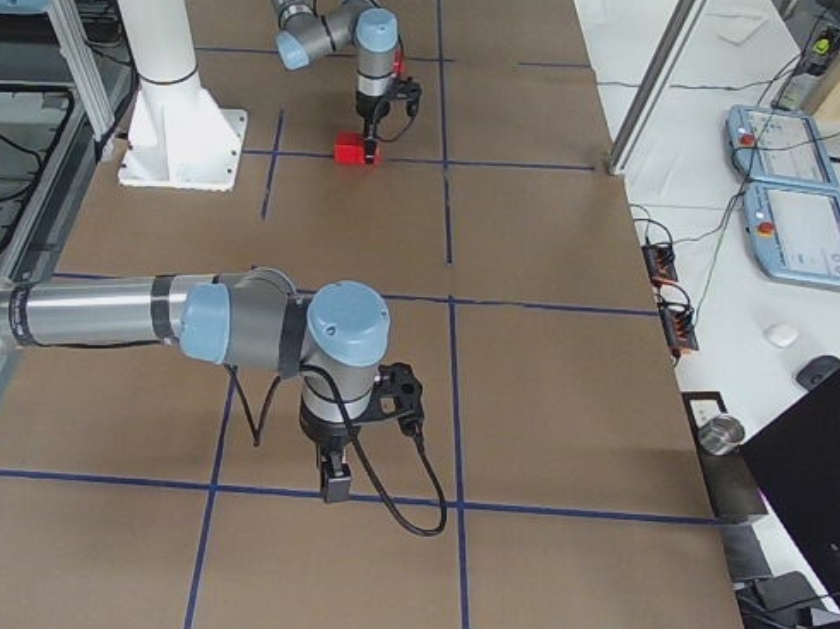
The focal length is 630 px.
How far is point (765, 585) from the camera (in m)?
1.027
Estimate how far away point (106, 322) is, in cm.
71.6
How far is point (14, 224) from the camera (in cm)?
231.7
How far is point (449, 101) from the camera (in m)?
1.592
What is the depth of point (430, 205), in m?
1.387
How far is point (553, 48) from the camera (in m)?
1.725
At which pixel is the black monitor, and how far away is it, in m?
(820, 460), 0.855 m
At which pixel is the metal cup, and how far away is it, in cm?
(719, 435), 108.7 cm
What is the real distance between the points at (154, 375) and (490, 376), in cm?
60.6
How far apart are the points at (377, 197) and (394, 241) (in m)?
0.133
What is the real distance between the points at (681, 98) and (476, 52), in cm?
60.3
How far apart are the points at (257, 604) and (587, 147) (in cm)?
122.9
